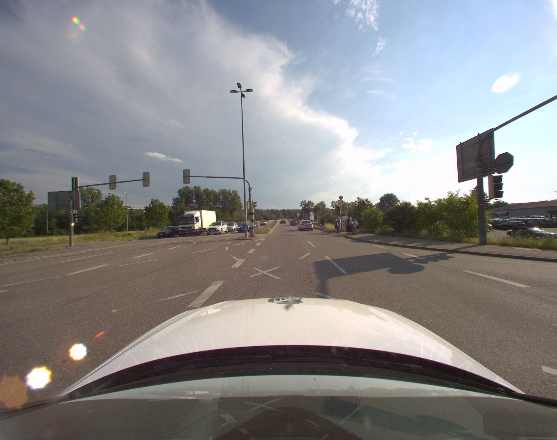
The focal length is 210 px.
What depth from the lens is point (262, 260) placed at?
26.3ft

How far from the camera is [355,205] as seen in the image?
27.3m

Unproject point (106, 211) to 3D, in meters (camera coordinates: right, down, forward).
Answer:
(-33.67, -1.43, 39.78)

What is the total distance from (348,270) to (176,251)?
9225 mm

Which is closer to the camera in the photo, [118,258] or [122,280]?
[122,280]

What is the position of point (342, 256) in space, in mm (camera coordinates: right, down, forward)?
(2427, 1513, 8474)

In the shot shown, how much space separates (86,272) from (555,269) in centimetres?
1432

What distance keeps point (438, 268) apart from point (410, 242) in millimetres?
5982

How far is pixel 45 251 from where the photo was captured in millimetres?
16539

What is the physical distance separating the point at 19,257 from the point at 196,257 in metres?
14.2

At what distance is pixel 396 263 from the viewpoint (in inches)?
272

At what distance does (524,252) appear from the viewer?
8.30 meters

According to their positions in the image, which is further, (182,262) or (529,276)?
(182,262)

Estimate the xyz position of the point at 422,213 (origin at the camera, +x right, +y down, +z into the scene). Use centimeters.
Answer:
(983, -34, 1464)

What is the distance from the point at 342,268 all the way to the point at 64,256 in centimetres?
1552

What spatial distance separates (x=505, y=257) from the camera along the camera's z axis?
801cm

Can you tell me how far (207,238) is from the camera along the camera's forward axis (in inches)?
778

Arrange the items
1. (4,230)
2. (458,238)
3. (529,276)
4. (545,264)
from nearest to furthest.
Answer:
(529,276) → (545,264) → (458,238) → (4,230)

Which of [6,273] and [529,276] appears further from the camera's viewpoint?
[6,273]

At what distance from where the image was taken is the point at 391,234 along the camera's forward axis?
1583 centimetres

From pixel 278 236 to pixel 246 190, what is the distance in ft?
16.5

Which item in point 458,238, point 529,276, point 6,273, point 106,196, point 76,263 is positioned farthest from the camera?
point 106,196

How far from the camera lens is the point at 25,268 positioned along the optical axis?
27.6 ft
